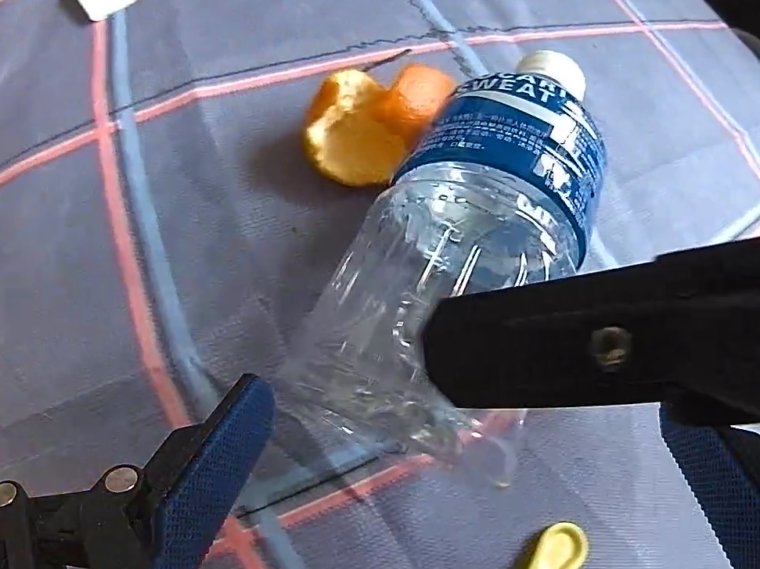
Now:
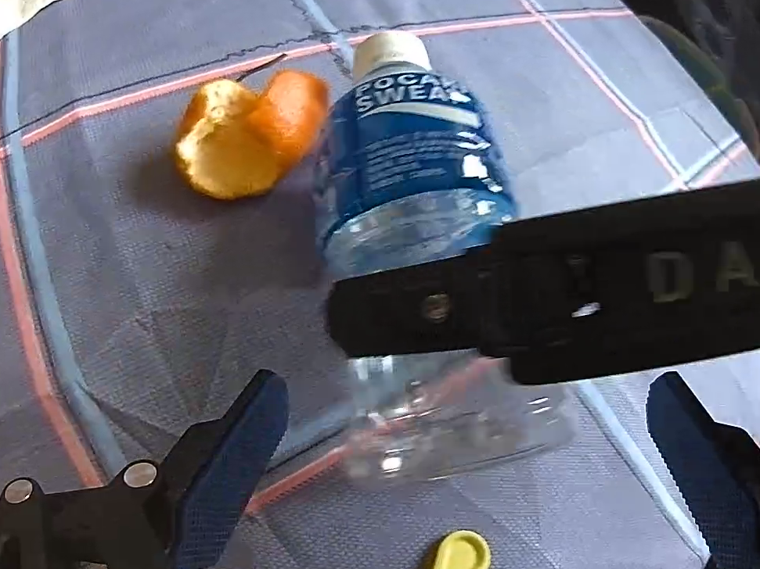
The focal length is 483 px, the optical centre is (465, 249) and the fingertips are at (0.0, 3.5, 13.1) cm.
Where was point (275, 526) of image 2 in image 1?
[385, 510]
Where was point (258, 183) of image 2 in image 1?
[387, 172]
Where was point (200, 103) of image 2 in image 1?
[331, 90]
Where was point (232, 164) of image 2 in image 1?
[361, 152]
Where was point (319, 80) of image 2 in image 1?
[447, 76]
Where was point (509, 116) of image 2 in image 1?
[621, 123]
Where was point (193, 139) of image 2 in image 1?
[323, 125]
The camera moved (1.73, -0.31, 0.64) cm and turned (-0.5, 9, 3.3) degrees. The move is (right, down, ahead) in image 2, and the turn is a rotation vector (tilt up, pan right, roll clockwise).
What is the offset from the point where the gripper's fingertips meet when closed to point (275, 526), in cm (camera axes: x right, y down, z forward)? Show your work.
Same point in image 1: (385, 510)
Lens distortion: too large to triangulate
Depth by eye ≈ 12.2 cm
Right of the camera ≈ -5.8 cm
Down from the camera ≈ 8.5 cm
Offset = (right, down, depth) - fingertips = (-5.8, 8.5, 12.2) - (0.0, 3.5, 13.1) = (-5.8, 5.0, -0.9) cm
Would closing now pinch that exact spot? no
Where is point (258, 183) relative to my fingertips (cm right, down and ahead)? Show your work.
Same point in image 1: (387, 172)
Lens distortion: too large to triangulate
Depth by eye ≈ 15.9 cm
Right of the camera ≈ -7.3 cm
Down from the camera ≈ -2.3 cm
Offset = (right, down, depth) - fingertips = (-7.3, -2.3, 15.9) - (0.0, 3.5, 13.1) = (-7.3, -5.8, 2.8) cm
Would closing now pinch that exact spot? no
